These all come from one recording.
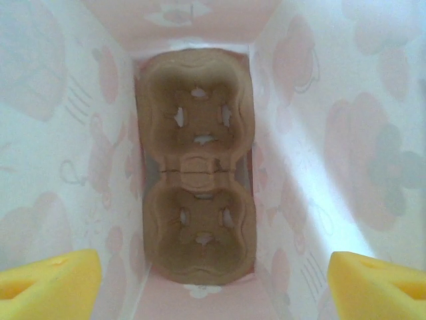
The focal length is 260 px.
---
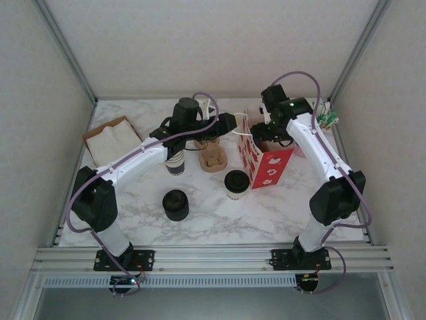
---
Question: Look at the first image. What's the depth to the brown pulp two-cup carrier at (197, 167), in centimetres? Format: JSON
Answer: {"answer_cm": 24.3}

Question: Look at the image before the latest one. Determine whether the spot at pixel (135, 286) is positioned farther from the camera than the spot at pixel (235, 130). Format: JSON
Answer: {"answer": false}

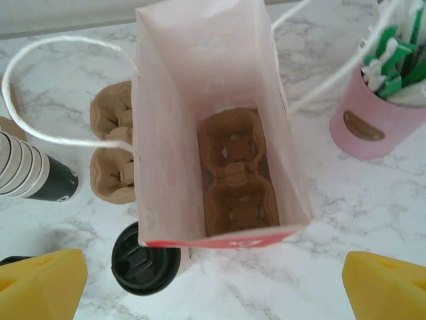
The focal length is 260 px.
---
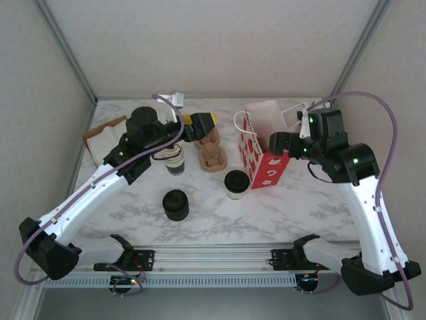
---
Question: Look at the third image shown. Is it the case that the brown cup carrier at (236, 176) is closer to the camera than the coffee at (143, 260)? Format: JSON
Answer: {"answer": false}

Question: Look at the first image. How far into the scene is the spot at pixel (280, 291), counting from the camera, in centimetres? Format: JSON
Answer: {"answer_cm": 20.7}

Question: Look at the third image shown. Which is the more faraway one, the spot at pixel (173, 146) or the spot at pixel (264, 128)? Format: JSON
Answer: {"answer": "spot at pixel (264, 128)"}

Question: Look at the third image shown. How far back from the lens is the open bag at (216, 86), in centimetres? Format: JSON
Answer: {"answer_cm": 36.6}

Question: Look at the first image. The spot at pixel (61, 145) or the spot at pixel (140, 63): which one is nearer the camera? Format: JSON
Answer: {"answer": "spot at pixel (61, 145)"}

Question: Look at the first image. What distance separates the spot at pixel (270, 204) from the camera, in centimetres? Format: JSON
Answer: {"answer_cm": 21.2}

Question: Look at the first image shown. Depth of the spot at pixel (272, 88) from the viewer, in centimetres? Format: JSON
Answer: {"answer_cm": 19.9}

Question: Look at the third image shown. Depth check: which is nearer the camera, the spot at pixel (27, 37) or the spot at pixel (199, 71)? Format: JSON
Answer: {"answer": "spot at pixel (199, 71)"}

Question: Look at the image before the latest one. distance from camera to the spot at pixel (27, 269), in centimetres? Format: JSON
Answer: {"answer_cm": 7.5}

